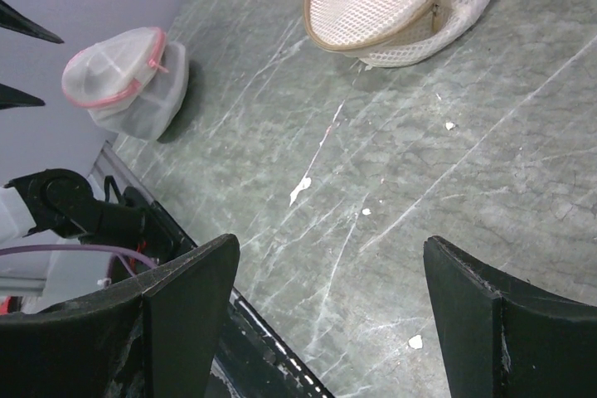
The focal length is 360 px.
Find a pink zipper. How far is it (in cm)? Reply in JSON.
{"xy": [132, 90], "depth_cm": 45.4}
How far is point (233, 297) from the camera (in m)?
0.364
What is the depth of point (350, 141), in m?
0.330
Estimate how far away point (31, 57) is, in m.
0.569
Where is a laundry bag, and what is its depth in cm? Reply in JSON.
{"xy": [388, 32], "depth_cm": 29.1}
